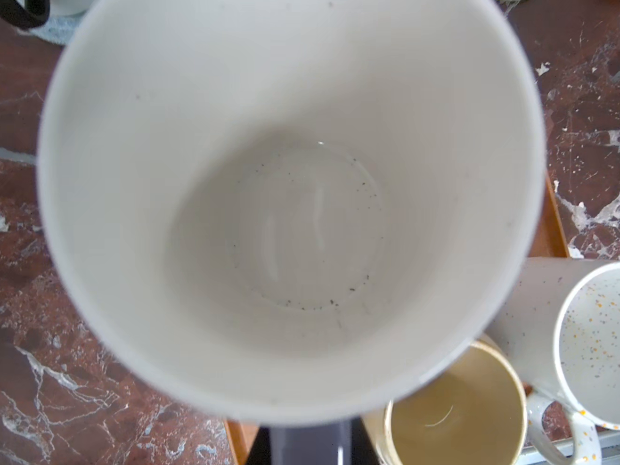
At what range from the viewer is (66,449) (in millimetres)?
248

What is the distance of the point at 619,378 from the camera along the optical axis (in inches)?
8.11

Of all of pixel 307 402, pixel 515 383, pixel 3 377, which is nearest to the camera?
pixel 307 402

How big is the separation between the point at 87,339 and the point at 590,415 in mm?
342

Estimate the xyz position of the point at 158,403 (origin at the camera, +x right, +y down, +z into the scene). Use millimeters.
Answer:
(-120, 127, 254)

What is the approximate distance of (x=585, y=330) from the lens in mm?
243

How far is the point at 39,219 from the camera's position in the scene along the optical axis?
25.3 cm

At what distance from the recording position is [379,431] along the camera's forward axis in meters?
0.176

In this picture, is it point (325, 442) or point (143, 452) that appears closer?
point (325, 442)

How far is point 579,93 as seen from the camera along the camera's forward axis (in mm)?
290

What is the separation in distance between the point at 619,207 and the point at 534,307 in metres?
0.188

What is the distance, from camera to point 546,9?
291mm

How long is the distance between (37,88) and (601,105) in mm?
489

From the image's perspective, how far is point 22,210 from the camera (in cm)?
25.2

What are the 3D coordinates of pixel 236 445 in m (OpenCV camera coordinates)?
(-0.058, 0.157, 0.250)

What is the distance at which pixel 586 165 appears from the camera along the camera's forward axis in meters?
0.288

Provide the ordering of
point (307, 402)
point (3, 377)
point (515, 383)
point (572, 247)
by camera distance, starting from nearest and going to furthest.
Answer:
point (307, 402) → point (515, 383) → point (3, 377) → point (572, 247)

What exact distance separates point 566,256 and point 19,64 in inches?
18.59

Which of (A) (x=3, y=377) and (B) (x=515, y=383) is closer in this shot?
(B) (x=515, y=383)

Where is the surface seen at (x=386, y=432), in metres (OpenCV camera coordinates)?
(0.041, 0.101, 0.171)

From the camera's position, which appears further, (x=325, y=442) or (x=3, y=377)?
(x=3, y=377)

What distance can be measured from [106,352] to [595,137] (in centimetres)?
45.9

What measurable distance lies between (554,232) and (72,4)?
0.425 meters
